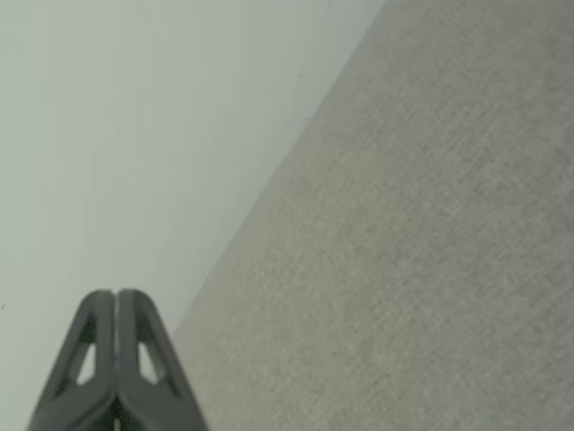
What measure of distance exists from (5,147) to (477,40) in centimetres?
47.1

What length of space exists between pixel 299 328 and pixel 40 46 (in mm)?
394

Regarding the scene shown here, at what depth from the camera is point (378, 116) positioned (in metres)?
0.35

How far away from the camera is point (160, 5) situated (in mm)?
553

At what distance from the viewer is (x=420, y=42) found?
0.34 meters

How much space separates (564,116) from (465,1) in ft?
0.35

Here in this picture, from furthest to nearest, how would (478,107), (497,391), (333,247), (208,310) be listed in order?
1. (208,310)
2. (333,247)
3. (478,107)
4. (497,391)

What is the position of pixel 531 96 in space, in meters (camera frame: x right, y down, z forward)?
(0.087, -0.043, 0.254)

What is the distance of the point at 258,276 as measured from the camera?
0.41m

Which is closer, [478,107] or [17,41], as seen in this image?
[478,107]

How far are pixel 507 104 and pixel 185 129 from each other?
402 mm

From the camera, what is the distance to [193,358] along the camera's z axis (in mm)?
455

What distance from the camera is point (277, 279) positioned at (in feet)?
1.23

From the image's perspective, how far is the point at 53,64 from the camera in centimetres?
55.5

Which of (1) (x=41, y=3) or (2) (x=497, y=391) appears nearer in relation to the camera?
(2) (x=497, y=391)

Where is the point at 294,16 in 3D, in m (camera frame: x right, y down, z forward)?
(0.003, -0.185, 0.587)

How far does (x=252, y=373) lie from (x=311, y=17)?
0.36 metres

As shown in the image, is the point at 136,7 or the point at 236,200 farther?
the point at 236,200

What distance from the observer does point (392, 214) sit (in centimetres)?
29.9

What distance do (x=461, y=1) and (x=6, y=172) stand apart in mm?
471

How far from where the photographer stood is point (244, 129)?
63.2cm

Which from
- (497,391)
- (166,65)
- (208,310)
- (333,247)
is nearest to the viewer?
(497,391)

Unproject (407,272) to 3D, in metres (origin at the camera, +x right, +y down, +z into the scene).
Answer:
(0.049, 0.025, 0.272)
